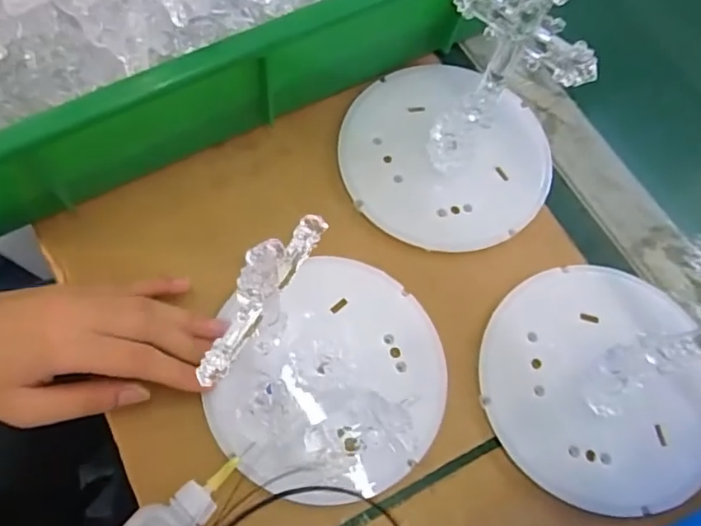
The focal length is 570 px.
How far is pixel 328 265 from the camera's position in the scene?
0.33 m

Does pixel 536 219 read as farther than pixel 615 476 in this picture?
Yes

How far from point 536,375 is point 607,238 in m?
0.10

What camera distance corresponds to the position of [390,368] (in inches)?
12.33

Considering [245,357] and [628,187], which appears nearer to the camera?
[245,357]

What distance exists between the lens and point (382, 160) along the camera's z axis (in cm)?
36.1

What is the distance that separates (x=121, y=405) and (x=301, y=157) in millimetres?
185

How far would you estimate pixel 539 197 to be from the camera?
36.0cm

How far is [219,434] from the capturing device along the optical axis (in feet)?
0.96

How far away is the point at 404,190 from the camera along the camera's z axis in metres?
0.36

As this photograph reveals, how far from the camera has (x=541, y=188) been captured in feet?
1.19

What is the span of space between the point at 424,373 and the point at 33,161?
23.0cm

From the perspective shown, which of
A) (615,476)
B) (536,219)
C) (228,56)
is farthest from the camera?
(536,219)

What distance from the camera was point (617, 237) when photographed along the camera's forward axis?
0.37 metres

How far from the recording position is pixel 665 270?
0.36m

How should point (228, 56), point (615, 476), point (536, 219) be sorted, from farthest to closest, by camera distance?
1. point (536, 219)
2. point (615, 476)
3. point (228, 56)

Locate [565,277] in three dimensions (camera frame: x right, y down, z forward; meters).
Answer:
(0.124, 0.008, 0.342)

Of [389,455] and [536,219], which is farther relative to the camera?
[536,219]

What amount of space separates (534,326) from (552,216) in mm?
73

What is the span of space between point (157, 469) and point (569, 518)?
214 mm

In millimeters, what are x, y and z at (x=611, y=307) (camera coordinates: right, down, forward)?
(149, 25, 339)

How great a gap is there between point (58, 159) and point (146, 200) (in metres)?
0.07

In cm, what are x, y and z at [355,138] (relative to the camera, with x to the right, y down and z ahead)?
(0.3, -7.9, 36.4)
